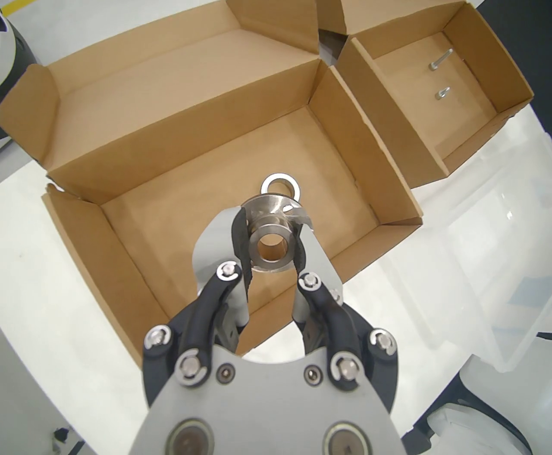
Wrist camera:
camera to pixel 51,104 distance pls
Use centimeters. 23.8 centimeters
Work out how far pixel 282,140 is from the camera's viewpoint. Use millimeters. 279 millimeters
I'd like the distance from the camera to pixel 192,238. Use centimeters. 24.5 centimeters
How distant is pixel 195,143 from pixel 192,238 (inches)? 4.4 inches
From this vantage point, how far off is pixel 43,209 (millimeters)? 222 millimeters
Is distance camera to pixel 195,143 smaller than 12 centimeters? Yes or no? no
